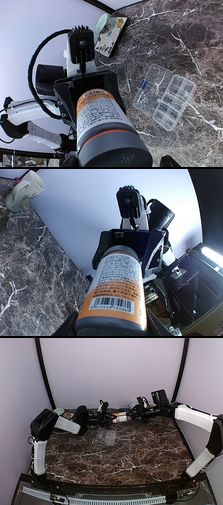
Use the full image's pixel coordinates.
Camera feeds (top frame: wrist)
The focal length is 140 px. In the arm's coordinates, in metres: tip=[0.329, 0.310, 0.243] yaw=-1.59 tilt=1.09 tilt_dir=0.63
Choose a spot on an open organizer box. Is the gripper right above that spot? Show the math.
Open organizer box: at (165, 100)
Where the gripper would land: (204, 142)
Error right in the picture ≈ -0.092 m
Error up in the picture ≈ 0.116 m
Picture right, in the arm's axes = (cos(yaw), sin(yaw)) = (cos(-1.59), sin(-1.59)) = (-0.019, -1.000)
Picture up, in the arm's axes = (-sin(yaw), cos(yaw)) = (1.000, -0.019)
Move = error right · picture right + error up · picture up = -0.092 · (-0.019, -1.000) + 0.116 · (1.000, -0.019) = (0.118, 0.090) m
Goal = tip + move = (0.329, 0.310) + (0.118, 0.090) = (0.447, 0.400) m
Length of the move = √(0.118² + 0.090²) = 0.148 m
Lined up (within 0.02 m)? 0.148 ≥ 0.02, so no
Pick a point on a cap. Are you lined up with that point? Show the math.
Cap: at (115, 158)
Where the gripper would land: (204, 142)
Error right in the picture ≈ 0.018 m (as if seen from straight overhead; perspective puts the point's pixel left of the landing spot)
Error up in the picture ≈ 0.007 m (as if seen from straight overhead; perspective puts the point's pixel below the landing spot)
Picture right, in the arm's axes = (cos(yaw), sin(yaw)) = (cos(-1.59), sin(-1.59)) = (-0.019, -1.000)
Picture up, in the arm's axes = (-sin(yaw), cos(yaw)) = (1.000, -0.019)
Move = error right · picture right + error up · picture up = 0.018 · (-0.019, -1.000) + 0.007 · (1.000, -0.019) = (0.007, -0.018) m
Goal = tip + move = (0.329, 0.310) + (0.007, -0.018) = (0.336, 0.292) m
Length of the move = √(0.007² + (-0.018)²) = 0.019 m
Lined up (within 0.02 m)? 0.019 < 0.02, so yes
